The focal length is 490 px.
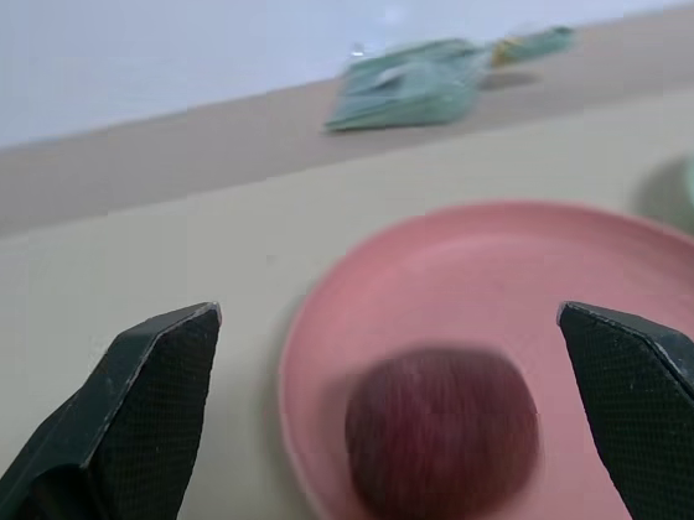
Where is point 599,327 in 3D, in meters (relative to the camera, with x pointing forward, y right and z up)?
(0.087, 0.045, -0.012)

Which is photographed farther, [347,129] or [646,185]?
[347,129]

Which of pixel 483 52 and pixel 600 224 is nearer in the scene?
pixel 600 224

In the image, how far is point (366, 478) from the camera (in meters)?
0.142

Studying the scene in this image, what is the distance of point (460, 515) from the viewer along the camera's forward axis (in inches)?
5.48

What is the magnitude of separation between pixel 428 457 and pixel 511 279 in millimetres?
127

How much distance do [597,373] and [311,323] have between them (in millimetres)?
145

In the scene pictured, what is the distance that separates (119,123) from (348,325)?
1.432 ft

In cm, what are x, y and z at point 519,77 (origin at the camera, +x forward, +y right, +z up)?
(45.5, 16.0, 16.9)

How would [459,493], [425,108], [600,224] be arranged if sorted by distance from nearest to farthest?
[459,493] < [600,224] < [425,108]

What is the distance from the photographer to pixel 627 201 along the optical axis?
10.78 inches

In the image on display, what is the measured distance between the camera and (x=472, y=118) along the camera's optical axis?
40.4 centimetres

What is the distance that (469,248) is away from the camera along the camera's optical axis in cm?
25.9

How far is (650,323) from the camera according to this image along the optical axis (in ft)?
0.268

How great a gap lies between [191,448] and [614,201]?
10.67 inches

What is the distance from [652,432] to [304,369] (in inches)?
5.70

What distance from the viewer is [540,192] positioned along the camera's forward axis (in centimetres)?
29.8

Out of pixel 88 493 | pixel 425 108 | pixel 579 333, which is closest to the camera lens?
pixel 88 493

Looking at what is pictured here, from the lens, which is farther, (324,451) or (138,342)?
(324,451)

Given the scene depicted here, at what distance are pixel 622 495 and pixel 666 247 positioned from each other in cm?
18.2

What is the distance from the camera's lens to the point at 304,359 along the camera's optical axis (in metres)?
0.204

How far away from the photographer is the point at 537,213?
26.2 cm

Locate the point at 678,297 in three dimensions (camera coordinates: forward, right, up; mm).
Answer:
(210, 144, -16)
